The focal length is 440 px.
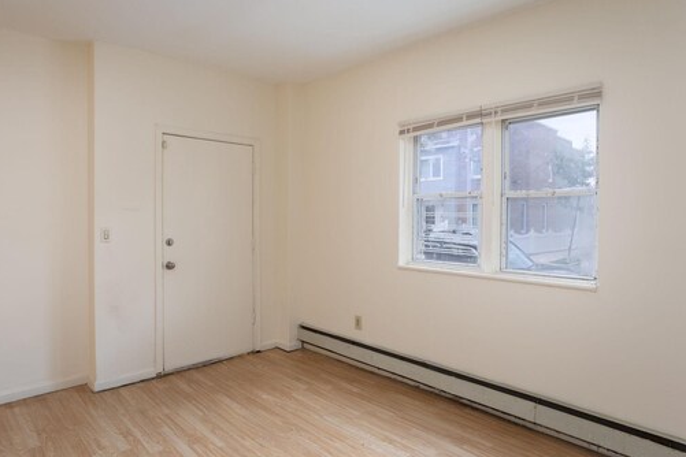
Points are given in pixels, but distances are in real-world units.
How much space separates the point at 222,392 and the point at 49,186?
201 centimetres

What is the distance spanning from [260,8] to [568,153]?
2.10 meters

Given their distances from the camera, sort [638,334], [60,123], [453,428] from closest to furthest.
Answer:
[638,334] → [453,428] → [60,123]

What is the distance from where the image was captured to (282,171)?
4364mm

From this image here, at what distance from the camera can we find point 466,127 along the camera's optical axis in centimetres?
315

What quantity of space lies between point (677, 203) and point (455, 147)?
4.70 ft

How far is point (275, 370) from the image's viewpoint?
12.4 feet

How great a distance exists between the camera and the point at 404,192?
3531 mm

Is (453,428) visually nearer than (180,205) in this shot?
Yes

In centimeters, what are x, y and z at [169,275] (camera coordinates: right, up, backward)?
(-147, -40, -368)

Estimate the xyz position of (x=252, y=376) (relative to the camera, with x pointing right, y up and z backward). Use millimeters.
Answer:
(-757, -1245, -3601)

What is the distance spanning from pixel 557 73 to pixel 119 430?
3.42 m

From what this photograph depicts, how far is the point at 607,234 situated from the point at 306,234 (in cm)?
264

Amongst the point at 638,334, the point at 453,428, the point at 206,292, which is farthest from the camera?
the point at 206,292

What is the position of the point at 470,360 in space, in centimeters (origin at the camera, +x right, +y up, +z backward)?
(89, -92, -303)

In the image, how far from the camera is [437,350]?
10.6 ft

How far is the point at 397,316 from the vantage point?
3.50 meters

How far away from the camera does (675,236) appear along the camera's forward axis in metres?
2.21

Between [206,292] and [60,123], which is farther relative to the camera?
[206,292]

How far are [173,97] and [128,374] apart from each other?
229 cm

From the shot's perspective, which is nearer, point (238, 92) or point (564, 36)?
point (564, 36)

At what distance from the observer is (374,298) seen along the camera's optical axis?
369cm

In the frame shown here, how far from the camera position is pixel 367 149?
12.3 ft
